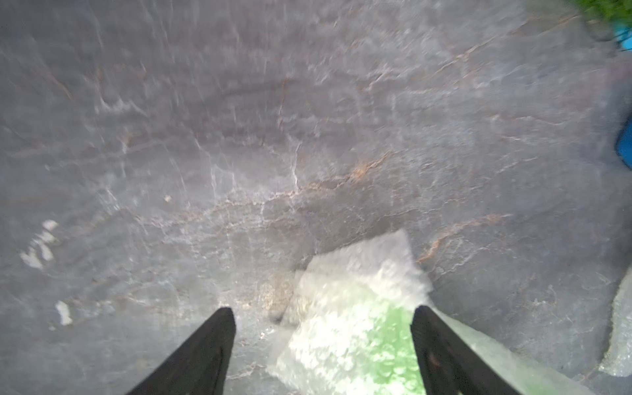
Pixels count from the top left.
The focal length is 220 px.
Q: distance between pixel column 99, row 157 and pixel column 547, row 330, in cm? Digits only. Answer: 50.6
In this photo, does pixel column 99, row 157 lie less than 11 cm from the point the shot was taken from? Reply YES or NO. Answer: NO
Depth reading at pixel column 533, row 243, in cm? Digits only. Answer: 25.9
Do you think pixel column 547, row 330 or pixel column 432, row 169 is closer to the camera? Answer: pixel column 432, row 169
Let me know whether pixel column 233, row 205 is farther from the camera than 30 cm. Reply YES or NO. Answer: NO
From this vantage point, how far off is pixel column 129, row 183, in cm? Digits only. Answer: 17.9
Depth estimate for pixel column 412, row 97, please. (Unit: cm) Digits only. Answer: 21.4
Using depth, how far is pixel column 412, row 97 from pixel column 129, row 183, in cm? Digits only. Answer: 25.9
